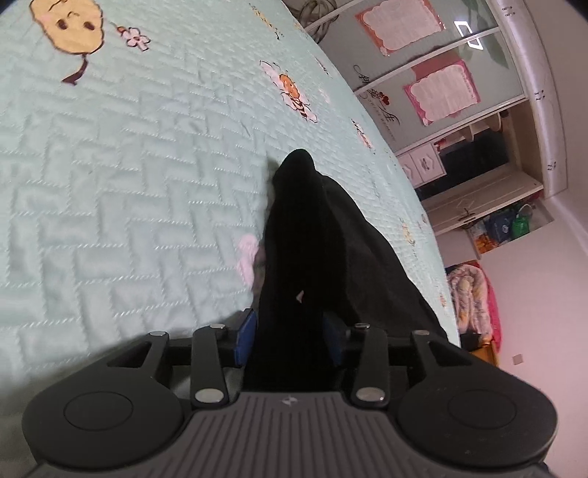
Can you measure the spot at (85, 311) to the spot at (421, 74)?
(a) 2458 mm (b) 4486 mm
a
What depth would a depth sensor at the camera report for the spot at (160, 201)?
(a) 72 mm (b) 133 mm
b
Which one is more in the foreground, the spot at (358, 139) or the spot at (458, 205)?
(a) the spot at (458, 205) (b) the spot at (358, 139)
b
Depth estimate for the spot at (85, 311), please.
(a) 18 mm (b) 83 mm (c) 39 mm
b
